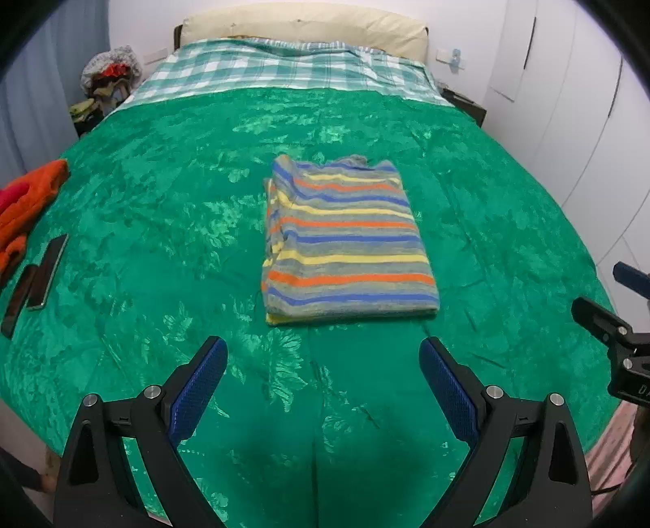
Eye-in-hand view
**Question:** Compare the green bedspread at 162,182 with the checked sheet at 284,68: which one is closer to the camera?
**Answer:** green bedspread

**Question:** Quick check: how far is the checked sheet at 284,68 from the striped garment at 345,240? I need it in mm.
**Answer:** 1189

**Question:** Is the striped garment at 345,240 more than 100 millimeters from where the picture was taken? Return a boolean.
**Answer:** True

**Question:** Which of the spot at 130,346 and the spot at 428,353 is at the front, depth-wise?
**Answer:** spot at 428,353

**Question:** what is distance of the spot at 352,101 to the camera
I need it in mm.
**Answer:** 702

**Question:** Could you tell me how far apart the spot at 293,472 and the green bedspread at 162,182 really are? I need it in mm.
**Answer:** 454

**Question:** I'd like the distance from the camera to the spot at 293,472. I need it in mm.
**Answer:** 149

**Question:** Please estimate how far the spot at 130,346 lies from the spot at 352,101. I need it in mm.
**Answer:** 873

